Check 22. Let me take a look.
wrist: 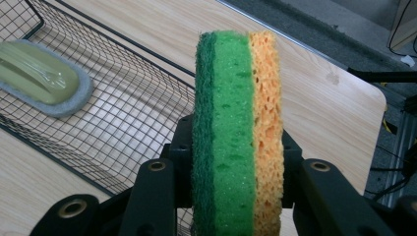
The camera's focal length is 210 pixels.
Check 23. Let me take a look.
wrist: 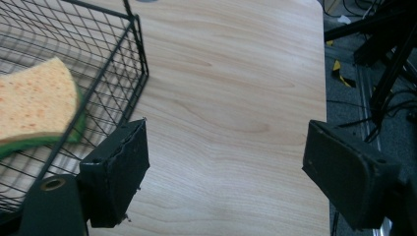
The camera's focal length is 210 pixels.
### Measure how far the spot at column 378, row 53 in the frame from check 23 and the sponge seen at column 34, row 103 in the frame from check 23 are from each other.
1.345 m

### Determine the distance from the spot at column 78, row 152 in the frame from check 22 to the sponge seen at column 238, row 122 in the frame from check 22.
0.294 m

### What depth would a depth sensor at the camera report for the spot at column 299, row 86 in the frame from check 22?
0.365 m

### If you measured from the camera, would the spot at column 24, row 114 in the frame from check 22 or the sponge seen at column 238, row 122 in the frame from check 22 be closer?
the sponge seen at column 238, row 122 in the frame from check 22

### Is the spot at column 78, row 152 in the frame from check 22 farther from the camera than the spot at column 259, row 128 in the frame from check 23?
yep

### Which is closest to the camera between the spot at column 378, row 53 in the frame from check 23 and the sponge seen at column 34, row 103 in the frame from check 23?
the sponge seen at column 34, row 103 in the frame from check 23

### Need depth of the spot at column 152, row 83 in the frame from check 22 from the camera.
0.335 m

